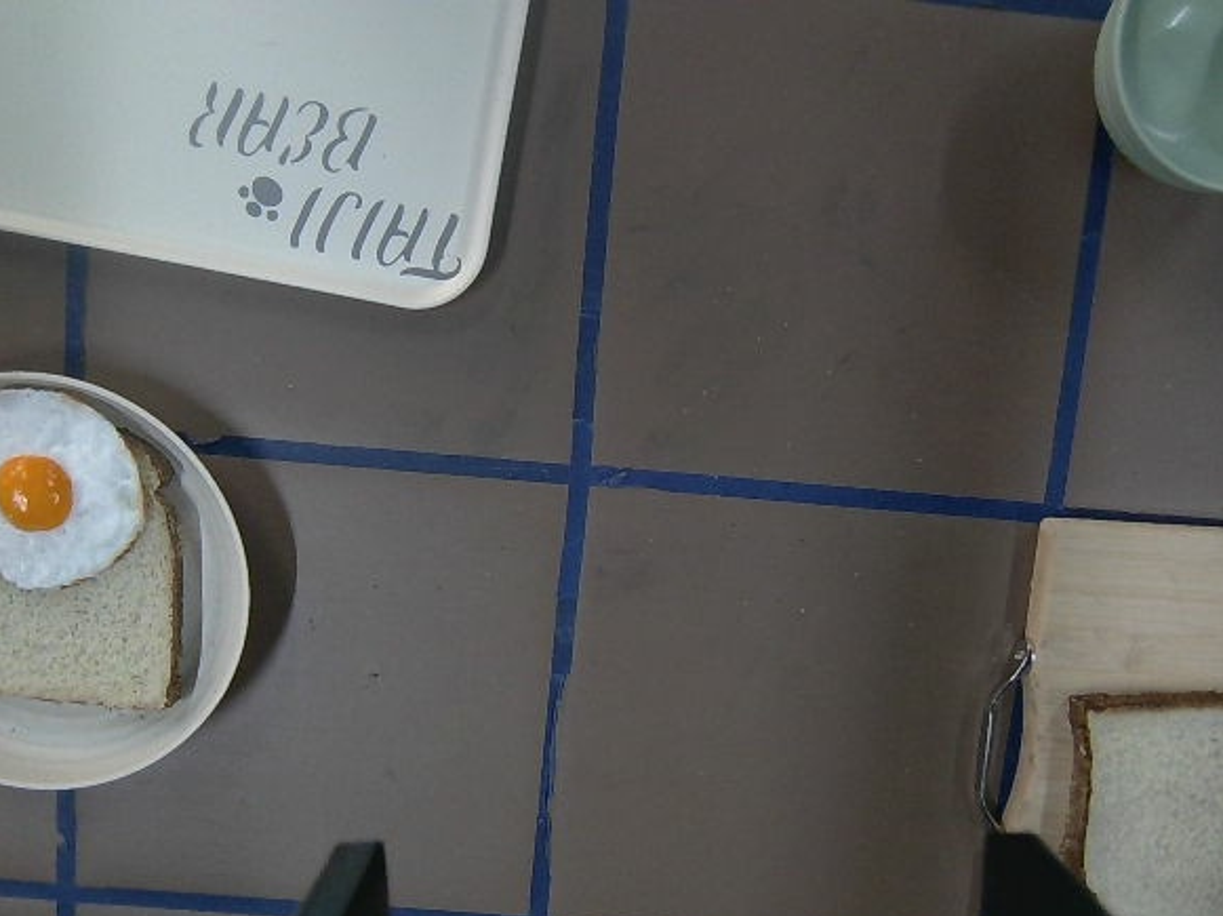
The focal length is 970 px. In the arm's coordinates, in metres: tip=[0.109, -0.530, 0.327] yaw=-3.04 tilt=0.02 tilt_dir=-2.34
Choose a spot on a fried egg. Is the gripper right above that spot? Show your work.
Fried egg: at (38, 472)
Going straight down, the gripper lands at: (621, 570)
Gap right in the image ≈ -0.267 m
Gap up in the image ≈ 0.055 m
Image right, in the arm's axes = (cos(yaw), sin(yaw)) = (cos(-3.04), sin(-3.04)) = (-0.995, -0.101)
Image up, in the arm's axes = (-sin(yaw), cos(yaw)) = (0.101, -0.995)
Move = gap right * image right + gap up * image up = -0.267 * (-0.995, -0.101) + 0.055 * (0.101, -0.995) = (0.271, -0.028) m
New position = tip + move = (0.109, -0.530) + (0.271, -0.028) = (0.380, -0.558) m
Length of the move = sqrt(0.271^2 + (-0.028)^2) = 0.272 m
Lined up (within 0.02 m)? 0.272 >= 0.02, so no
